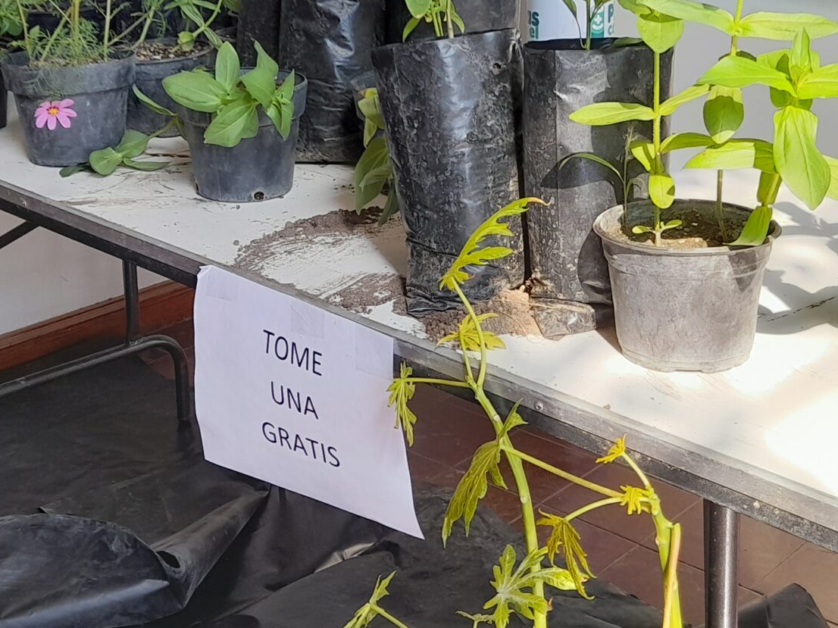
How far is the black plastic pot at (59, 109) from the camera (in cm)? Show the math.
Endpoints: (1, 65), (133, 65)
Real size ≈ 17.0 cm
Size in the image = 133 - 1 = 132 px
Focal length ≈ 1300 px
Distance = focal length · real size / size in the image = 1300 · 17.0 / 132 = 167.4 cm
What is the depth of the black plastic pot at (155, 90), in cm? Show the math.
Endpoints: (133, 62), (210, 62)
Real size ≈ 10.8 cm
Size in the image = 210 - 133 = 77 px
Distance = focal length · real size / size in the image = 1300 · 10.8 / 77 = 182.3 cm
